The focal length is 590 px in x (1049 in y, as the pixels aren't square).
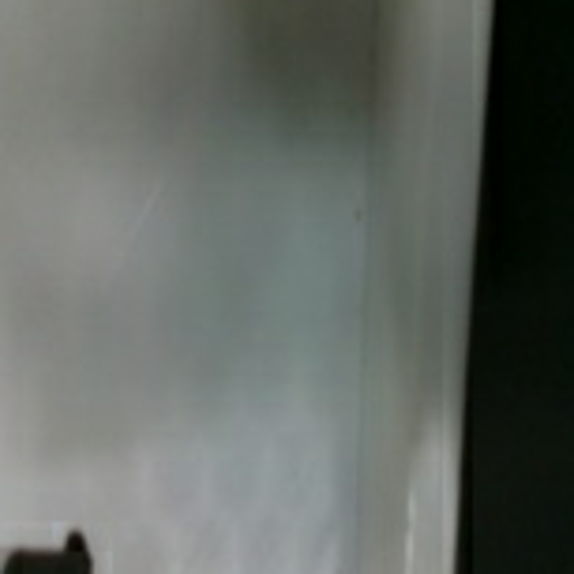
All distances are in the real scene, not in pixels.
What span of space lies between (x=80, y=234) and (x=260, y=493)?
0.129 ft

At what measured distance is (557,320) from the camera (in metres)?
0.104

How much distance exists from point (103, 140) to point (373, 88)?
0.042m

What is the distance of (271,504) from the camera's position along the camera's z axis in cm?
10.6

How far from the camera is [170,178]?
0.093 m

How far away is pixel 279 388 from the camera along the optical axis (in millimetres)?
102

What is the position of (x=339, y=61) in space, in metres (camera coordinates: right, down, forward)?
(0.008, -0.020, 0.092)

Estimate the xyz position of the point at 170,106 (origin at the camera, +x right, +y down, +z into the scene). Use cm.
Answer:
(-1.8, -1.5, 9.1)

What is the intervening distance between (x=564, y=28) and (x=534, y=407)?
38mm

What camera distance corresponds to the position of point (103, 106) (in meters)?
0.090

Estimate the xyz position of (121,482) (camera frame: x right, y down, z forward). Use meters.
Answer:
(-0.028, 0.019, 0.102)

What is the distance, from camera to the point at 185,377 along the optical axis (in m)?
0.100

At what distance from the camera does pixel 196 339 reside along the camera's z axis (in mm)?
99

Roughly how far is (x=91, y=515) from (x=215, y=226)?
0.119ft

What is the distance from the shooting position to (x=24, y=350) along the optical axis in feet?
0.316

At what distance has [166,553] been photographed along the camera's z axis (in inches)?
4.18

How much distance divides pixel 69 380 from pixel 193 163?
0.029 meters

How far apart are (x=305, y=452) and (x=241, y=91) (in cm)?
3.7
